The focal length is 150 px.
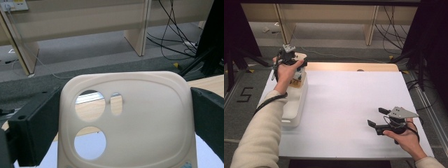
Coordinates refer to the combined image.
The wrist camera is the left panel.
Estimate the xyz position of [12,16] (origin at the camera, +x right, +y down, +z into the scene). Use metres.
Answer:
(-0.784, -0.532, 1.176)

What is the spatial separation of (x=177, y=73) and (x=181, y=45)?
632 mm

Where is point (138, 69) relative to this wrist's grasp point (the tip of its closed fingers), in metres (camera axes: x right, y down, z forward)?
(0.261, -0.158, 1.413)

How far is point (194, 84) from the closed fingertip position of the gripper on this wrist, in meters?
0.363

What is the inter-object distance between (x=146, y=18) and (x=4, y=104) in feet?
4.770

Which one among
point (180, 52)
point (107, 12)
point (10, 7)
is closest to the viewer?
point (10, 7)

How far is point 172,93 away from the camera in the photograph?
0.306 ft

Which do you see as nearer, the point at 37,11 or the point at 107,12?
the point at 37,11

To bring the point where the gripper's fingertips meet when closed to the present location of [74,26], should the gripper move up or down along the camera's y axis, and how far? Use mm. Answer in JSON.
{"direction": "up", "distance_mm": 522}

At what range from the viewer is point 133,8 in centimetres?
137.8

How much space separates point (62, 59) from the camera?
5.588ft

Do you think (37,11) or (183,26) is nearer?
(37,11)

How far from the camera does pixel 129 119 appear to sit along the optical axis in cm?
9.3

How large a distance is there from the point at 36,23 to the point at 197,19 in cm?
156.5

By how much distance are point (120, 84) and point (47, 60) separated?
5.806 feet

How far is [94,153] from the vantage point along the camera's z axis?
25.4 cm

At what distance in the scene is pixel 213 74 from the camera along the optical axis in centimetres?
138.4

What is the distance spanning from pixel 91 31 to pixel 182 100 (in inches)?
57.24

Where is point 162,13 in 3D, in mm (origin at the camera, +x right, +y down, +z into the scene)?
(490, -686, 1454)

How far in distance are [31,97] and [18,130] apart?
4.464 feet

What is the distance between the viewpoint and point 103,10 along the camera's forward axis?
1330 millimetres

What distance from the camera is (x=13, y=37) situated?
1.250 m

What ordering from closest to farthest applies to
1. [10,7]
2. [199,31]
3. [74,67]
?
[10,7] → [74,67] → [199,31]

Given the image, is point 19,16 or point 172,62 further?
point 172,62

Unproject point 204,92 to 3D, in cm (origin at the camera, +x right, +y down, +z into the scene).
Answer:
(5.3, 0.5, 8.7)

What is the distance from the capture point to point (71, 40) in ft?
6.687

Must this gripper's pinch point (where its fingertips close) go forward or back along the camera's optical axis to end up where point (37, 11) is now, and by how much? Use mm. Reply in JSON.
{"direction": "forward", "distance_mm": 1086}
